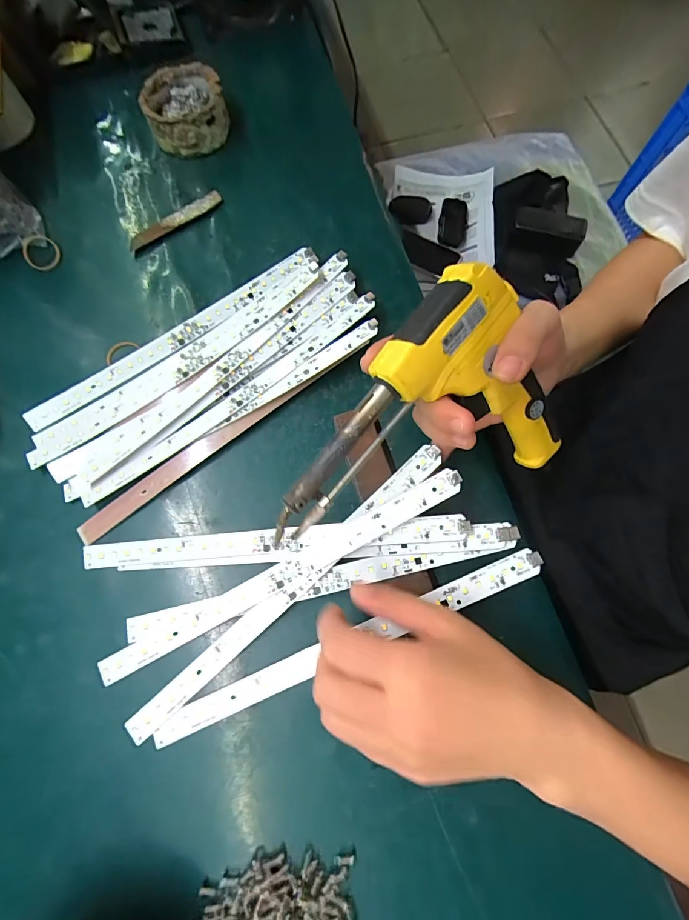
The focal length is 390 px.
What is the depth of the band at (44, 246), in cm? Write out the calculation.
Endpoints: (21, 253), (61, 253)
Real size ≈ 4.0 cm
Apparent size = 61 − 21 = 40 px
Distance from the camera = focal length × real size / apparent size = 390 × 4.0 / 40 = 39.0 cm
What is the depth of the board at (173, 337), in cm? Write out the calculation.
Endpoints: (27, 426), (315, 256)
Real size ≈ 29.9 cm
Apparent size = √((315 − 27)² + (426 − 256)²) = 334 px
Distance from the camera = focal length × real size / apparent size = 390 × 29.9 / 334 = 34.9 cm
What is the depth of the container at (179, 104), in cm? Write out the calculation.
Endpoints: (184, 63), (184, 158)
Real size ≈ 9.9 cm
Apparent size = 158 − 63 = 95 px
Distance from the camera = focal length × real size / apparent size = 390 × 9.9 / 95 = 40.6 cm
